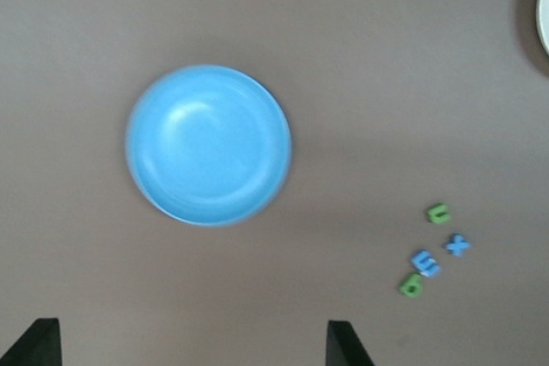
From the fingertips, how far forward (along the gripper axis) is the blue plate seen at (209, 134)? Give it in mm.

422 millimetres

